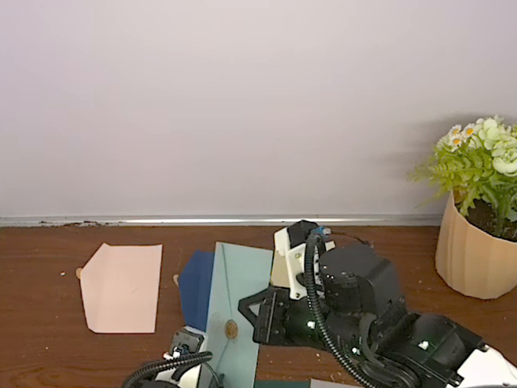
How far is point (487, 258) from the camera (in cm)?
99.9
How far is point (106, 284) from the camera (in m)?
1.132
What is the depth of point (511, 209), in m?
1.022
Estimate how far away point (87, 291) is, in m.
1.093
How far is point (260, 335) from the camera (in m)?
0.637
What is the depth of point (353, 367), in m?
0.540
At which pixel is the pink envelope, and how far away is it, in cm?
(121, 284), 112.9 cm
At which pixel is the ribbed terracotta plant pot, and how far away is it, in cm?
(477, 262), 100.9 cm
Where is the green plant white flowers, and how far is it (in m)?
(499, 167), 0.899 m
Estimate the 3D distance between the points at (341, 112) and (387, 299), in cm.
60.3
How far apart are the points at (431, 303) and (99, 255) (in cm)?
66.9
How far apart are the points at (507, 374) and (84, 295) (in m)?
0.779
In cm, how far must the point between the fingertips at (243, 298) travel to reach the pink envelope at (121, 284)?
45.7
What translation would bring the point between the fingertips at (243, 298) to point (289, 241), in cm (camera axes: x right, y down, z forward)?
5.1, -6.9, -6.0
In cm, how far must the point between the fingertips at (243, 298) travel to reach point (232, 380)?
11.5
